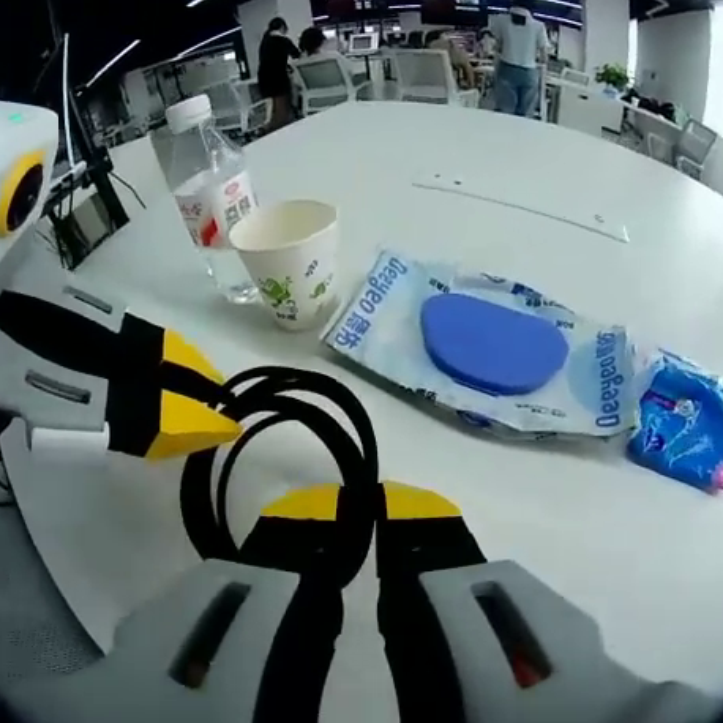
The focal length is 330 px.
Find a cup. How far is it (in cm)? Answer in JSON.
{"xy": [292, 280], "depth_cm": 21.1}
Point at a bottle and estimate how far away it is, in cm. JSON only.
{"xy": [207, 177], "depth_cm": 19.4}
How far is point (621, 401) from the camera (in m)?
0.149
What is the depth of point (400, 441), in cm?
18.7
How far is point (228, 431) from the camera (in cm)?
13.3
